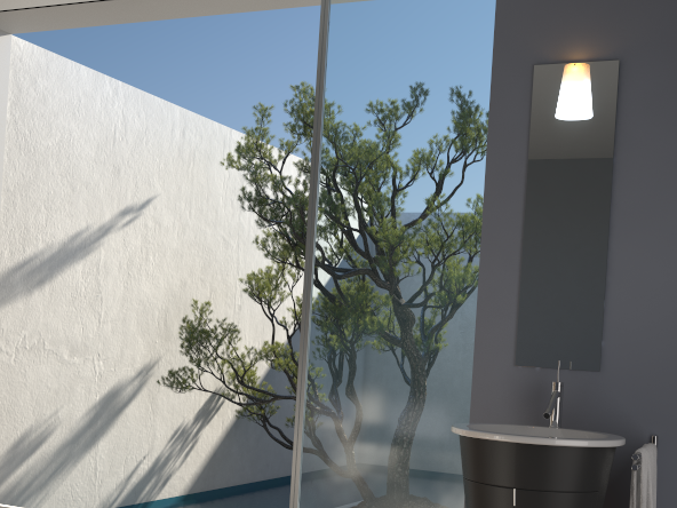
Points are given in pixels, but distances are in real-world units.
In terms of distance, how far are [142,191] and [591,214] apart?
411cm

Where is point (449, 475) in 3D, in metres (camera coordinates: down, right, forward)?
(0.98, 0.50, 4.42)

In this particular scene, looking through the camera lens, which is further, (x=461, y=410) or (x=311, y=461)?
(x=311, y=461)

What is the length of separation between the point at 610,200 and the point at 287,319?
18.4ft

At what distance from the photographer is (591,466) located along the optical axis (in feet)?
11.5

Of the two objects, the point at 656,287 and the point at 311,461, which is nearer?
the point at 656,287

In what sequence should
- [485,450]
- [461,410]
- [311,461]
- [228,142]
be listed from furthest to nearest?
[228,142] → [311,461] → [461,410] → [485,450]

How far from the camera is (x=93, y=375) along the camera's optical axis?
22.8 ft

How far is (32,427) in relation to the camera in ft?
21.0

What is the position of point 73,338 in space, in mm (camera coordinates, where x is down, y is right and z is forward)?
(563, -1766, 6762)

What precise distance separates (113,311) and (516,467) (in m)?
4.28

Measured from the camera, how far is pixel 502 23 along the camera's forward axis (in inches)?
175

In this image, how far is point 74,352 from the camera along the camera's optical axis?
6770 mm

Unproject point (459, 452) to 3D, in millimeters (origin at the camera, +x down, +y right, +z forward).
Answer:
(878, 535, 4413)

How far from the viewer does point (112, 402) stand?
7.13m

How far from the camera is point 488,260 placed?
171 inches

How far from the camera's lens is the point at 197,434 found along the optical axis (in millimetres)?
8089

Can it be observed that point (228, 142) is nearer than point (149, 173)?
No

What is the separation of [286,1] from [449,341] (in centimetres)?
203

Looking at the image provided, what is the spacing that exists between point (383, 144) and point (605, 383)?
1.51m

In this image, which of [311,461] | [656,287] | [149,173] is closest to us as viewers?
[656,287]

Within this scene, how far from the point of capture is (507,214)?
170 inches

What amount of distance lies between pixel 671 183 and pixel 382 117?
1.38 meters
